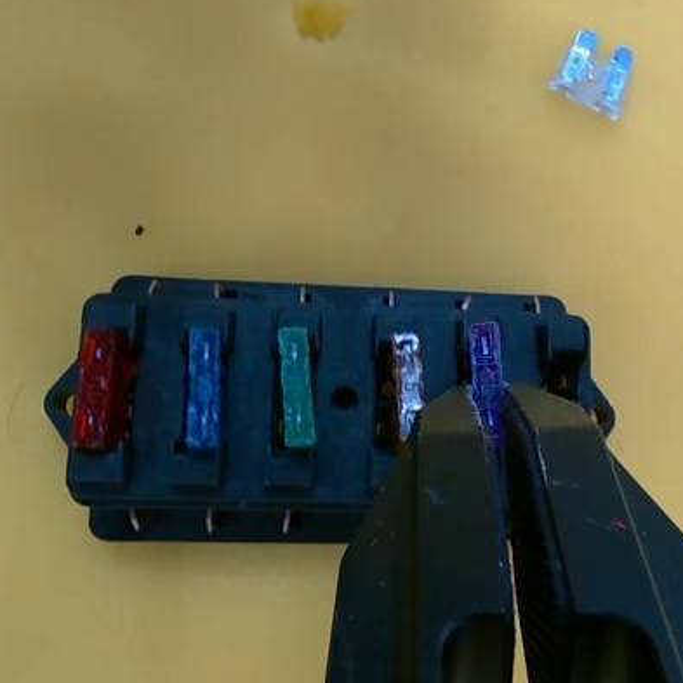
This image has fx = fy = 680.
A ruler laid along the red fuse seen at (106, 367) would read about 19 mm.
